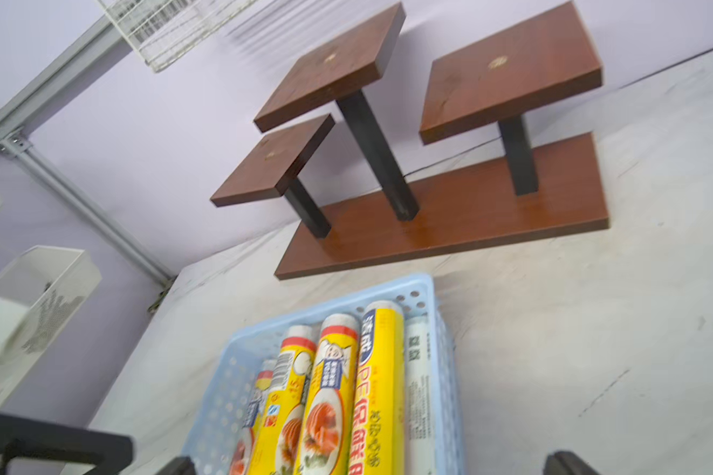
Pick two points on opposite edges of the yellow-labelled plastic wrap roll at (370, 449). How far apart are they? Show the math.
Actual span ≈ 3.8 cm
Edges: (349, 448), (403, 453)
Span in the image = √((403 - 349)² + (453 - 448)²) = 54 px
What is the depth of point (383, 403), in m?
0.276
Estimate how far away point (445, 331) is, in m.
0.356
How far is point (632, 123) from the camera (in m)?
0.454
